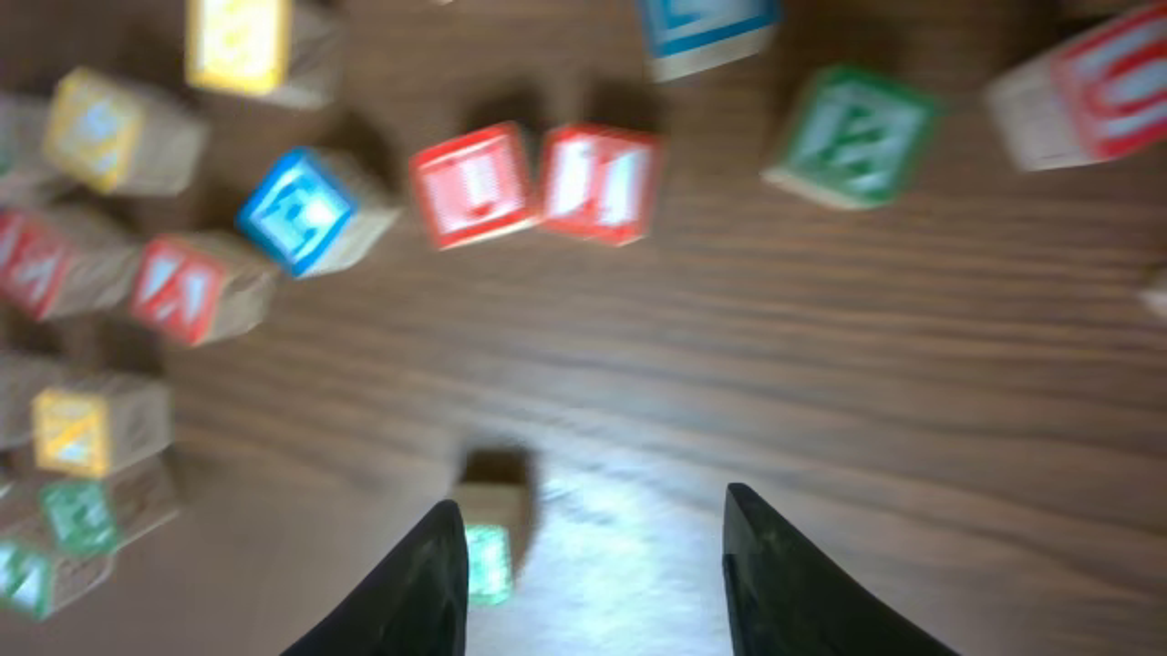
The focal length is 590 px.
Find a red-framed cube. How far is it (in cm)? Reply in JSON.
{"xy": [471, 183], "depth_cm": 17.8}
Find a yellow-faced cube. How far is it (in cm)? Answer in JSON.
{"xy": [237, 28], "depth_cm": 18.2}
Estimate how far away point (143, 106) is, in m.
0.200
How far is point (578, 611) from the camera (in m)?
0.234
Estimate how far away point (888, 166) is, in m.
0.157
